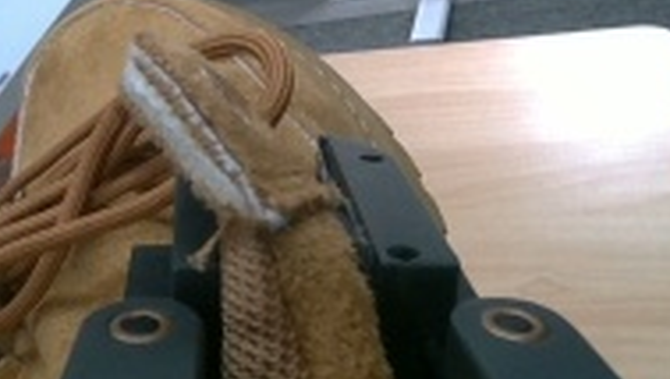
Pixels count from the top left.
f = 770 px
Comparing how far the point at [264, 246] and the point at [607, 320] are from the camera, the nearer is the point at [264, 246].
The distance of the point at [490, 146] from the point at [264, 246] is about 0.399 metres.
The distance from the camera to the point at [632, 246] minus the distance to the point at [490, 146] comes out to -0.071 metres.
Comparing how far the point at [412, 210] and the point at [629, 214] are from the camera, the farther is the point at [629, 214].
